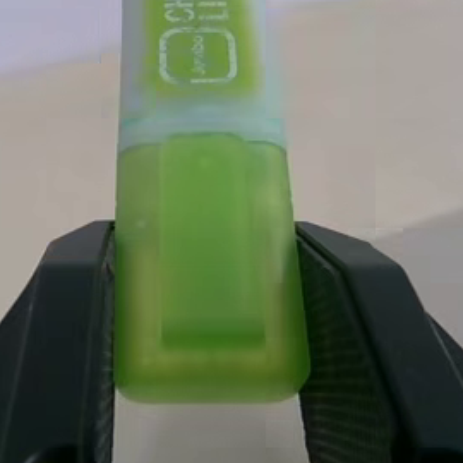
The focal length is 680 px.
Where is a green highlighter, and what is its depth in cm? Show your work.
Position in the image: (199, 132)
Endpoints: (119, 120), (282, 118)
Size in pixels = √((282 - 119)² + (120 - 118)²) = 163 px
Actual size ≈ 2.4 cm
Distance = focal length × actual size / size in pixels = 680 × 2.4 / 163 = 10.0 cm
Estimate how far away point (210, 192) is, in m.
0.092
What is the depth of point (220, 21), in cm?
10.7
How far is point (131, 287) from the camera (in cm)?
8.8
